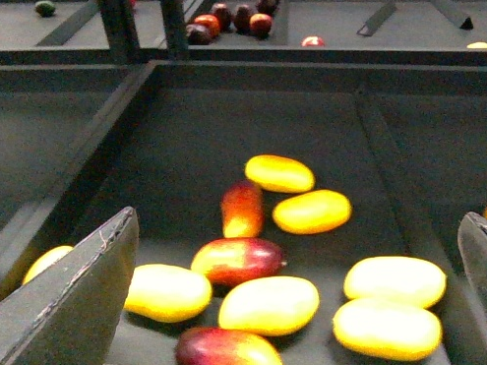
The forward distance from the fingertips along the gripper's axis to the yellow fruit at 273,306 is 204 millimeters.
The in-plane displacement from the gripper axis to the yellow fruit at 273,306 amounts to 1 millimeter left and 309 millimeters down.
